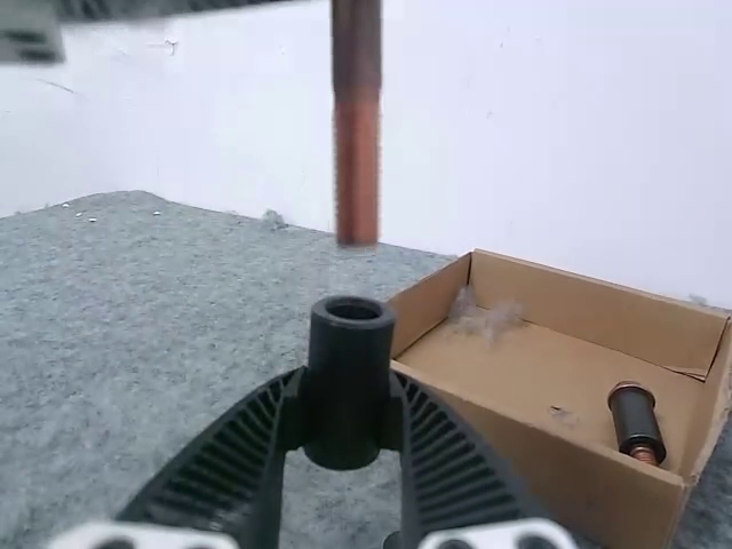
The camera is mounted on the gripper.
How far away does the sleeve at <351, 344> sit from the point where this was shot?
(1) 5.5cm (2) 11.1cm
(2) 11.1cm
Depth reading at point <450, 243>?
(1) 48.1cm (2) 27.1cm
(1) 48.1cm
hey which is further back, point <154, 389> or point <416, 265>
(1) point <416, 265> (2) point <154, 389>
(1) point <416, 265>
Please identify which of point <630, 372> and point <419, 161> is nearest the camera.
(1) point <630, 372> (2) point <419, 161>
(1) point <630, 372>
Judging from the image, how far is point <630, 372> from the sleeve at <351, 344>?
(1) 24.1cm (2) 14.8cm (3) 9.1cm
(1) 24.1cm
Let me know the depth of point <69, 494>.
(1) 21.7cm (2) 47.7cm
(1) 21.7cm
